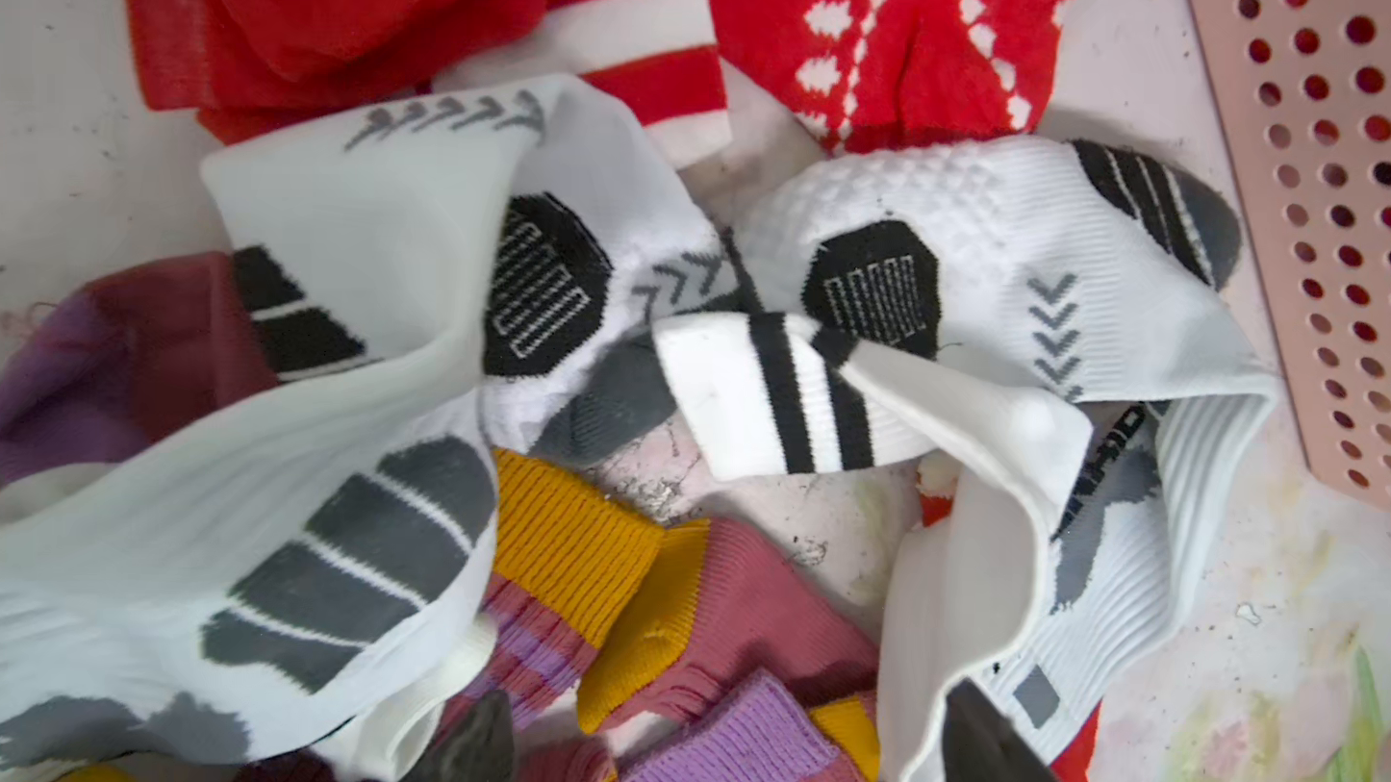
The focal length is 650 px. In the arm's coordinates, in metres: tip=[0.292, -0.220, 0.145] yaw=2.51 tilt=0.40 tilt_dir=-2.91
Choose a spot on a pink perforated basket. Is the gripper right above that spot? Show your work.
Pink perforated basket: pixel (1351, 147)
Where the gripper would land: (630, 452)
Error right in the picture ≈ 0.231 m
Error up in the picture ≈ 0.092 m
Picture right, in the arm's axes = (cos(yaw), sin(yaw)) = (cos(2.51), sin(2.51)) = (-0.807, 0.590)
Picture up, in the arm's axes = (-sin(yaw), cos(yaw)) = (-0.590, -0.807)
Move = error right · picture right + error up · picture up = 0.231 · (-0.807, 0.590) + 0.092 · (-0.590, -0.807) = (-0.241, 0.062) m
Goal = tip + move = (0.292, -0.220) + (-0.241, 0.062) = (0.051, -0.158) m
Length of the move = √((-0.241)² + 0.062²) = 0.249 m
Lined up (within 0.02 m)? 0.249 ≥ 0.02, so no
